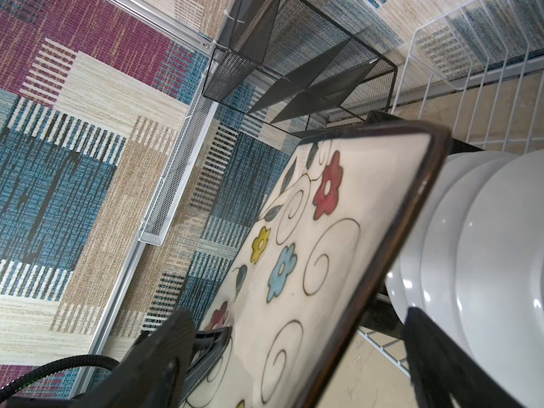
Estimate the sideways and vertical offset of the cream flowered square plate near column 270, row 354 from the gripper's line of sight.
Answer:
left: 1.3 cm; down: 4.6 cm
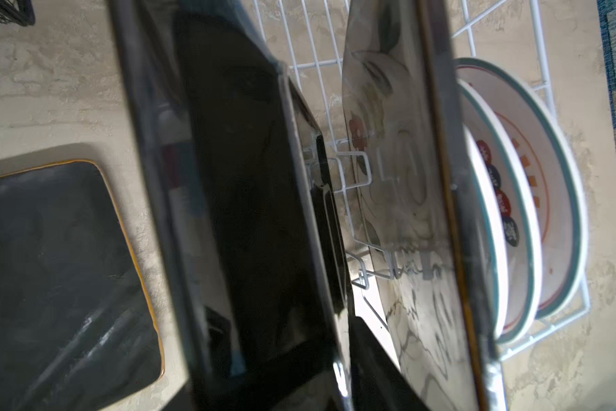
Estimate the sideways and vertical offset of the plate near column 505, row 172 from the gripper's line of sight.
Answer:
right: 9.4 cm; up: 5.2 cm
